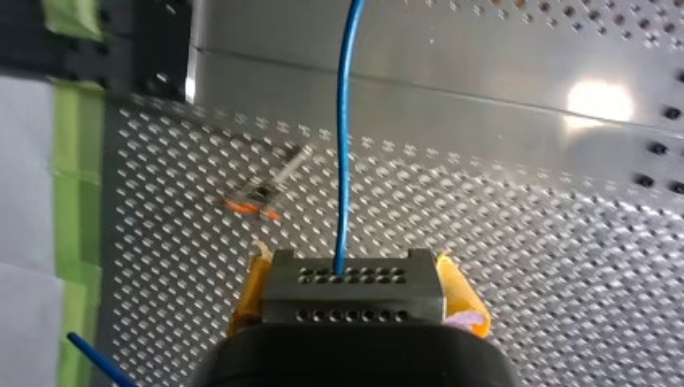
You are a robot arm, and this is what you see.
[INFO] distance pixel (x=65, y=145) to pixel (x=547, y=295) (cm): 49.3
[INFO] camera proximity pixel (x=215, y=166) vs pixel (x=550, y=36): pixel (x=550, y=36)
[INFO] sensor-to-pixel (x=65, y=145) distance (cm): 48.0
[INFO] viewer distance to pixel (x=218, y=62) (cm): 43.8
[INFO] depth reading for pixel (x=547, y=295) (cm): 47.0
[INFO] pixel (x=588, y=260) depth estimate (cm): 45.5
